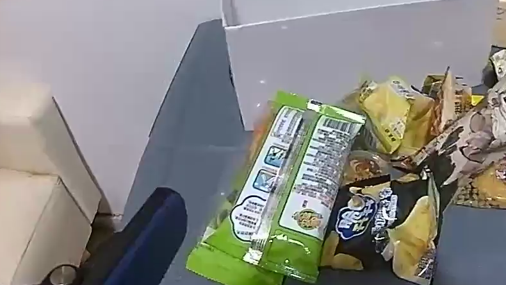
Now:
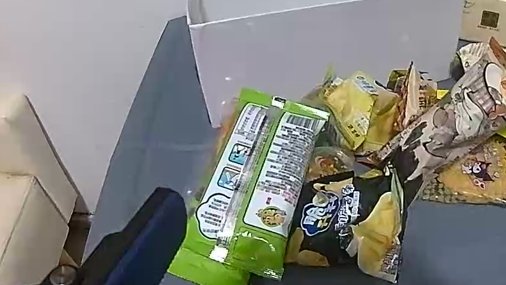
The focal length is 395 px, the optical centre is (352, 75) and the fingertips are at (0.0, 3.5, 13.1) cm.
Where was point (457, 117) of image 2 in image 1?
[494, 122]
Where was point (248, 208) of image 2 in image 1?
[283, 210]
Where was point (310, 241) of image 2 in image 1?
[345, 245]
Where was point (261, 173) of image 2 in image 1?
[297, 176]
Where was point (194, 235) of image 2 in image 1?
[227, 237]
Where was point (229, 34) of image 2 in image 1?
[263, 37]
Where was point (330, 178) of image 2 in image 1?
[366, 182]
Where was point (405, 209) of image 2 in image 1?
[441, 214]
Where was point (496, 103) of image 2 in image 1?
out of view
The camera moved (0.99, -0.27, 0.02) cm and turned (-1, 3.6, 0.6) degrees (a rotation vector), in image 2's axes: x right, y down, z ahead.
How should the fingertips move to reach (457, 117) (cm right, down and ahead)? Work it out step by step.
Match in image 1: (494, 122)
Lens distortion: too large to triangulate
Depth ≈ 28.6 cm
Right of the camera ≈ 7.8 cm
Down from the camera ≈ 3.1 cm
From the fingertips = (right, down, depth) − fingertips = (7.8, 3.1, 28.6) − (0.0, 3.5, 13.1) = (7.8, -0.4, 15.5) cm
If I closed now, would that point be between the fingertips? no
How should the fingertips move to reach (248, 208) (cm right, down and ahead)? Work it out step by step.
Match in image 1: (283, 210)
Lens distortion: too large to triangulate
Depth ≈ 25.7 cm
Right of the camera ≈ -7.2 cm
Down from the camera ≈ 9.2 cm
From the fingertips = (right, down, depth) − fingertips = (-7.2, 9.2, 25.7) − (0.0, 3.5, 13.1) = (-7.2, 5.7, 12.6) cm
If I closed now, would that point be between the fingertips? no
